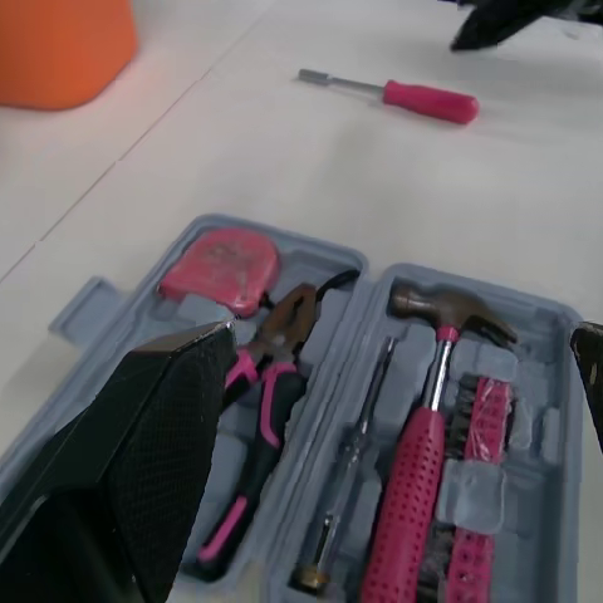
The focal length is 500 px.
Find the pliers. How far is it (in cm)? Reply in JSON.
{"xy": [265, 361], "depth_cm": 26.2}
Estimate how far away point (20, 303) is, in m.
0.29
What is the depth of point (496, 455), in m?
0.23
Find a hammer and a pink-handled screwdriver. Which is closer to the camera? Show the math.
Hammer: pixel (455, 313), depth ≈ 28.3 cm
Pink-handled screwdriver: pixel (455, 107), depth ≈ 43.8 cm
Comparison: 28.3 < 43.8
Answer: hammer
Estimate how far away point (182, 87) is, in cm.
46.3
